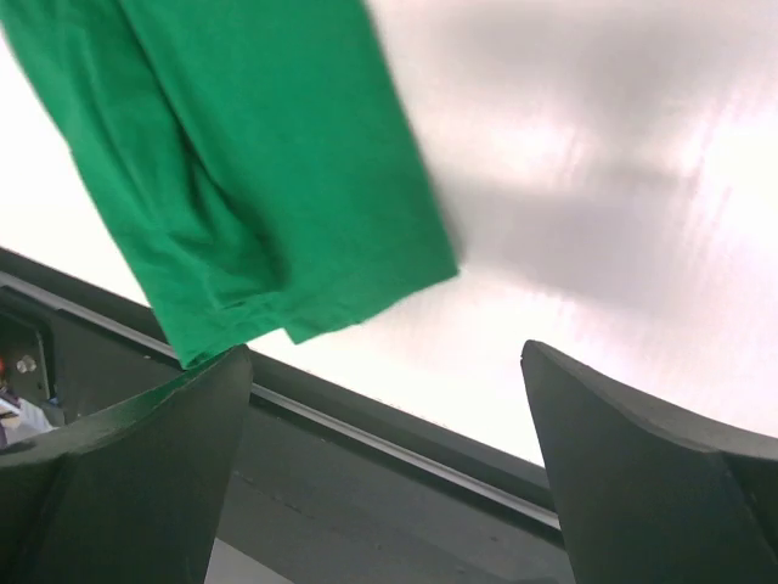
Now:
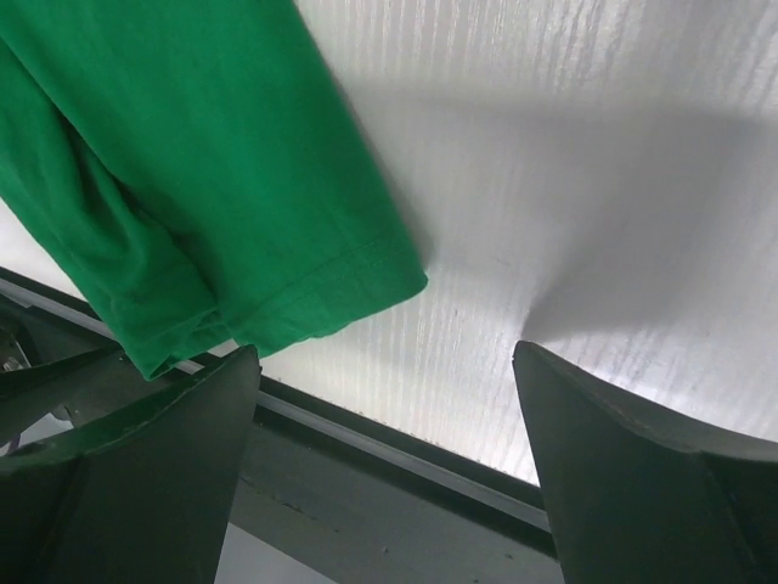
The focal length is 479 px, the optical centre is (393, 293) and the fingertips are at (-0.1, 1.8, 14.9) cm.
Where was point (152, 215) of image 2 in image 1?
[240, 218]
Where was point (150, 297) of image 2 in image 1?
[237, 272]
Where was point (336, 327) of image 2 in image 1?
[381, 310]
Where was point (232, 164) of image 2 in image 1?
[321, 180]
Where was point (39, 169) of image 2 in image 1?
[156, 172]
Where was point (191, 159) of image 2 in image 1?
[285, 176]
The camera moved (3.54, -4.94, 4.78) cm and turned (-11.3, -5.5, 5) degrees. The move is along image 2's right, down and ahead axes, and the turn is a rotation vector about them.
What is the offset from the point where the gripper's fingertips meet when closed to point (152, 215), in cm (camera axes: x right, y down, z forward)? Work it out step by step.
Match in image 1: (240, 218)
Lens distortion: small
Without the rotation = (240, 218) rotated by (11.3, 5.5, -5) degrees = (273, 133)
Shift in x = 273 − 152 = 121 px
Pixels from centre = 273 − 393 = -120 px
Depth = (focal length × move right − pixels from centre × move ahead) / shift = (479 × 3.54 − (-120) × 4.78) / 121 = (1695.66 − (-573.6)) / 121 = 2269.26 / 121 = 18.8 cm
Right of the camera = (x − centre x) × depth / focal length = (152 − 393) × 18.8 / 479 = -9.5 cm
Down from the camera = (y − centre y) × depth / focal length = (215 − 293) × 18.8 / 479 = -3.1 cm
From the fingertips = (right, down, depth) − fingertips = (-9.5, -3.1, 18.8) − (-0.1, 1.8, 14.9) = (-9.4, -4.9, 3.9) cm
Would closing now pinch that exact spot? no
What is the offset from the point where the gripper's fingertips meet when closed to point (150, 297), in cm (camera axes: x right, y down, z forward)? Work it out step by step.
Match in image 1: (237, 272)
Lens distortion: small
Without the rotation = (237, 272) rotated by (11.3, 5.5, -5) degrees = (278, 189)
Shift in x = 278 − 150 = 128 px
Pixels from centre = 278 − 393 = -115 px
Depth = (focal length × move right − pixels from centre × move ahead) / shift = (479 × 3.54 − (-115) × 4.78) / 128 = (1695.66 − (-549.7)) / 128 = 2245.36 / 128 = 17.5 cm
Right of the camera = (x − centre x) × depth / focal length = (150 − 393) × 17.5 / 479 = -8.9 cm
Down from the camera = (y − centre y) × depth / focal length = (297 − 293) × 17.5 / 479 = 0.1 cm
From the fingertips = (right, down, depth) − fingertips = (-8.9, 0.1, 17.5) − (-0.1, 1.8, 14.9) = (-8.8, -1.7, 2.6) cm
Would closing now pinch that exact spot? no
